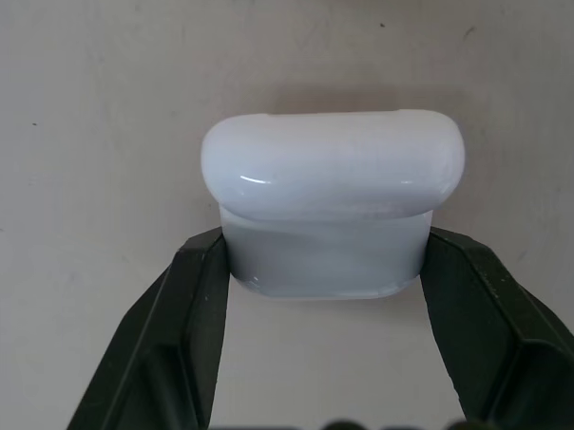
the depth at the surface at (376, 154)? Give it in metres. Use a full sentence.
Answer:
The distance from the camera to the surface at (376, 154) is 0.069 metres.
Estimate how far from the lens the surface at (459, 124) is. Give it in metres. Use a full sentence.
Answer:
The surface at (459, 124) is at a depth of 0.081 metres.
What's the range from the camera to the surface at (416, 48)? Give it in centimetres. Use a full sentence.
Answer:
Measured from the camera, the surface at (416, 48) is 7.7 centimetres away.
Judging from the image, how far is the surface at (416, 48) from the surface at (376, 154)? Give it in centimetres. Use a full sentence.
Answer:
The Euclidean distance from the surface at (416, 48) to the surface at (376, 154) measures 2.6 centimetres.
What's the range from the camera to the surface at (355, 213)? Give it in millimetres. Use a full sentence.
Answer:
The surface at (355, 213) has a depth from the camera of 72 millimetres.
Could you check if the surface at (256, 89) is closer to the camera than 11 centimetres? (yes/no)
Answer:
yes
